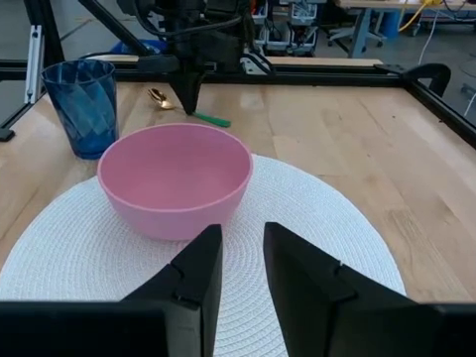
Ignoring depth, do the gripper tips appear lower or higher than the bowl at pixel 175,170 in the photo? Lower
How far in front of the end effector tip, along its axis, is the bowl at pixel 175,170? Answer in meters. 0.271 m
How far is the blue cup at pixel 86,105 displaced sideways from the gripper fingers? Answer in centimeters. 16.4 cm to the left
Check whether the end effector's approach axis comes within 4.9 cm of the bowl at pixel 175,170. No
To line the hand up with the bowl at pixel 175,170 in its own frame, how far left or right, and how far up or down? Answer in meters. 0.054 m to the left; 0.069 m down
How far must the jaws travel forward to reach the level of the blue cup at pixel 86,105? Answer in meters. 0.308 m
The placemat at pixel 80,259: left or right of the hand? Left
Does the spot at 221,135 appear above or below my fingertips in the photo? Above
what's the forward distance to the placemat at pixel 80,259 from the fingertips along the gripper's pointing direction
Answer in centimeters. 16.3 cm
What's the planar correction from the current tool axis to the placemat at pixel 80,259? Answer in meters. 0.134 m to the left; 0.122 m down
